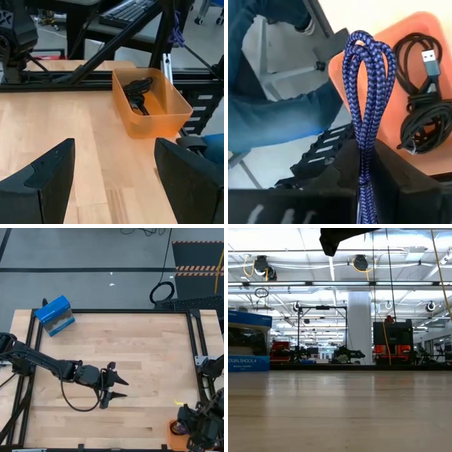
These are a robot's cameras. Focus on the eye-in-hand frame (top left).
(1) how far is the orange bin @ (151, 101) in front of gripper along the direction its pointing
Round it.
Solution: about 16 in
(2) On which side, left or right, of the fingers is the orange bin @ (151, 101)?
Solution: right
